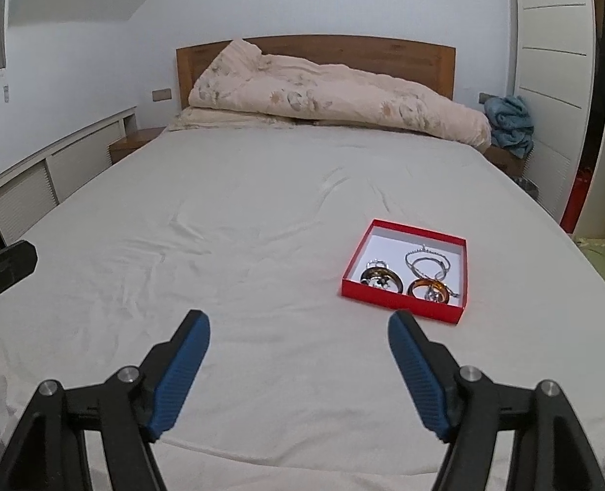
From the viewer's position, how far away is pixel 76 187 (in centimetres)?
145.4

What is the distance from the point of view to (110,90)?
5.157 ft

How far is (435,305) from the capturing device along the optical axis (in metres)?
0.418

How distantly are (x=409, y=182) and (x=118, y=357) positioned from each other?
2.844 feet

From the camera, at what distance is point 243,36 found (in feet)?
5.118

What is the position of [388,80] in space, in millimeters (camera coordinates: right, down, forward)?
(496, -932, 1486)

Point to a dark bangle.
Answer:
(383, 281)

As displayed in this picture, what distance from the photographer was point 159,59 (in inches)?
65.67

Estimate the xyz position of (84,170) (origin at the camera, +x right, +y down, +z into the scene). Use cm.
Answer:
(-137.7, -46.0, 149.9)

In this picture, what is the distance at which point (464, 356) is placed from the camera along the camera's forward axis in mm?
372

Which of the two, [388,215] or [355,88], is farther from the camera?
[355,88]

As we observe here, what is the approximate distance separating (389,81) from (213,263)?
4.872ft

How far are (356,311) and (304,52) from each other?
1698 mm

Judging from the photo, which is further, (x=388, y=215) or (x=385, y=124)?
(x=385, y=124)

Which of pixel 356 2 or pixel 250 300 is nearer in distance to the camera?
pixel 250 300

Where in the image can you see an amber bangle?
(431, 287)

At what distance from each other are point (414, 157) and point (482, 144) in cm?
54.5

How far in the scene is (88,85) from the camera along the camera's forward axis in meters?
1.346

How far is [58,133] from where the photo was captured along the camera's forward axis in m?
1.208

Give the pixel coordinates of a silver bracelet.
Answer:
[426,260]
